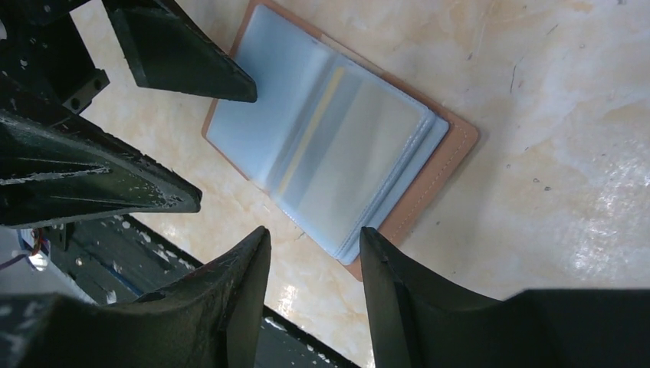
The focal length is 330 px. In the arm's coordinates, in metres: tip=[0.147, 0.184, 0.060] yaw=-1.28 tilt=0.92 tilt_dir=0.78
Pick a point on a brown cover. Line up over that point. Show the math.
Brown cover: pixel (459, 141)
Where the gripper would land: (353, 218)
Error right in the picture ≈ 0.052 m
Error up in the picture ≈ 0.041 m
Picture right, in the arm's axes = (cos(yaw), sin(yaw)) = (cos(-1.28), sin(-1.28)) = (0.287, -0.958)
Picture up, in the arm's axes = (-sin(yaw), cos(yaw)) = (0.958, 0.287)
Move = error right * picture right + error up * picture up = 0.052 * (0.287, -0.958) + 0.041 * (0.958, 0.287) = (0.054, -0.038) m
Goal = tip + move = (0.147, 0.184) + (0.054, -0.038) = (0.201, 0.146) m
Length of the move = sqrt(0.054^2 + (-0.038)^2) = 0.066 m
Lined up to begin with (within 0.02 m)? 0.066 >= 0.02, so no
